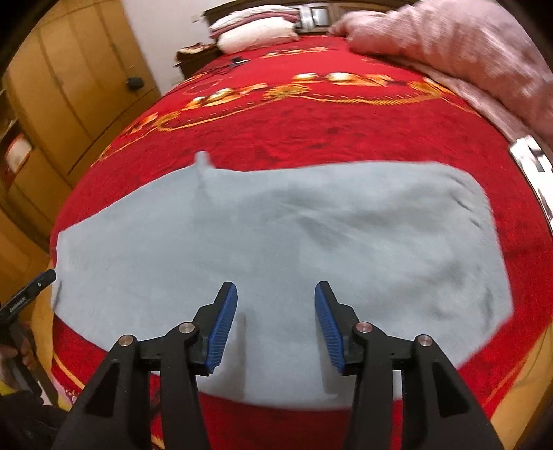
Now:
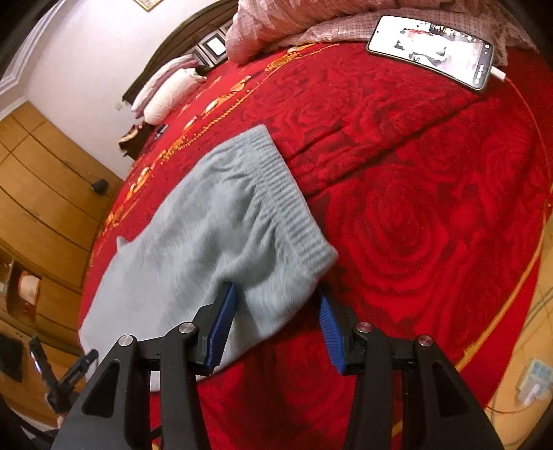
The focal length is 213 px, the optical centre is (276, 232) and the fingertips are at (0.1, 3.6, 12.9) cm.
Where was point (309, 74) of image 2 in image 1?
[469, 135]
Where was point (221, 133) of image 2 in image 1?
[377, 121]
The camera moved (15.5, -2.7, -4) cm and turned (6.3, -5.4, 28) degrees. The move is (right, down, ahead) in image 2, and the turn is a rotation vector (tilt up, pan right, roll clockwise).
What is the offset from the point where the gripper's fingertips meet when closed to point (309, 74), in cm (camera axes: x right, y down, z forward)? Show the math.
Same point in image 1: (469, 135)
Lens distortion: too large to triangulate
Estimated depth ≈ 21.9 cm
Right of the camera ≈ 4.3 cm
Down from the camera ≈ -20.5 cm
Offset = (right, down, depth) - fingertips = (4.3, -20.5, 21.9) - (0.1, 3.6, 12.9) = (4.2, -24.1, 9.0) cm
Between the fingers? no
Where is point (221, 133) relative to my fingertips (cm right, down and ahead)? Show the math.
Same point in image 1: (377, 121)
Lens distortion: too large to triangulate
Estimated depth ≈ 26.0 cm
Right of the camera ≈ -7.5 cm
Down from the camera ≈ -13.4 cm
Offset = (right, down, depth) - fingertips = (-7.5, -13.4, 26.0) - (0.1, 3.6, 12.9) = (-7.6, -17.0, 13.1) cm
Between the fingers? no
